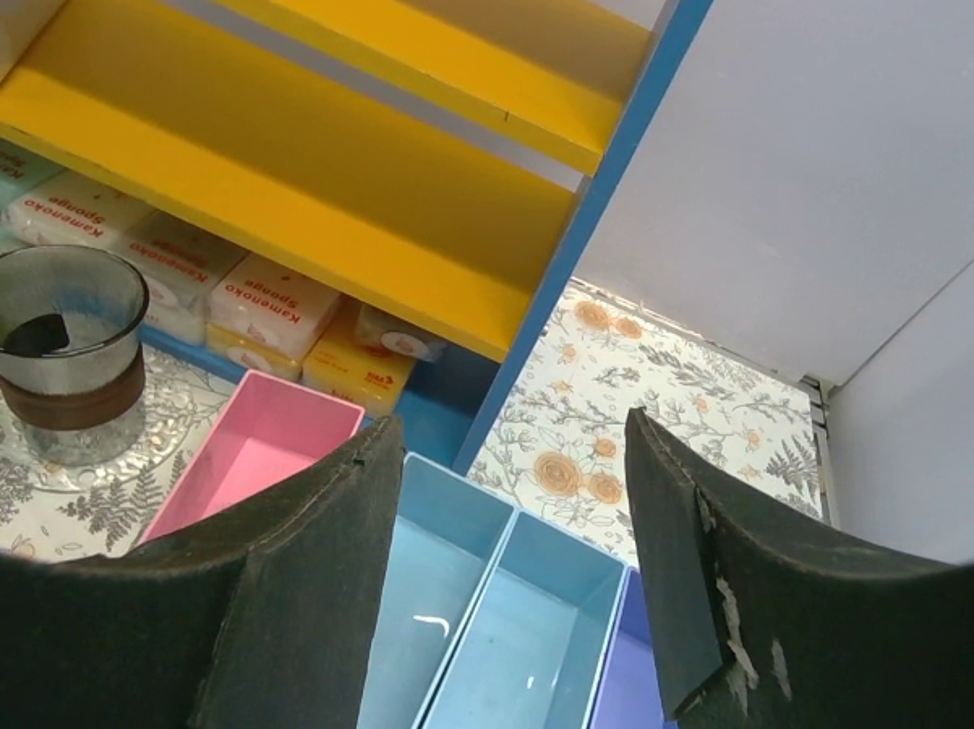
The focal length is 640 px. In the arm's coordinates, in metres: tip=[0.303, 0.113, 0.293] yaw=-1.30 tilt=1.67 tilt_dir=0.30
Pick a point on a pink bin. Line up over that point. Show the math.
Pink bin: at (276, 428)
Where the gripper would land: (399, 649)
Error right in the picture ~ -0.084 m
Error up in the picture ~ 0.164 m
Picture right, in the arm's axes = (cos(yaw), sin(yaw)) = (cos(-1.30), sin(-1.30)) = (0.267, -0.964)
Picture up, in the arm's axes = (-sin(yaw), cos(yaw)) = (0.964, 0.267)
Move = error right * picture right + error up * picture up = -0.084 * (0.267, -0.964) + 0.164 * (0.964, 0.267) = (0.136, 0.125) m
Goal = tip + move = (0.303, 0.113) + (0.136, 0.125) = (0.439, 0.238) m
Distance to move = sqrt(0.136**2 + 0.125**2) = 0.185 m
Lined up before the move (within 0.02 m)? 0.185 >= 0.02, so no
